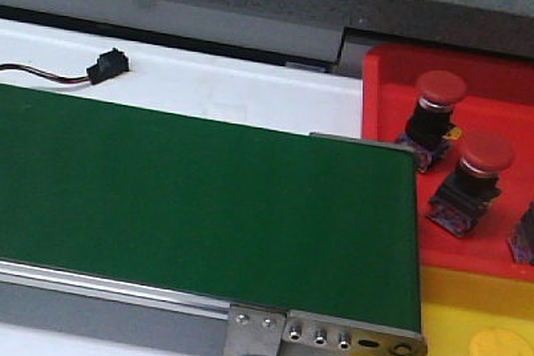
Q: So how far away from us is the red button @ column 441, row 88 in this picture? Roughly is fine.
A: 496 mm
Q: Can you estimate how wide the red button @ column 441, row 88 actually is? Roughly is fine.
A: 37 mm
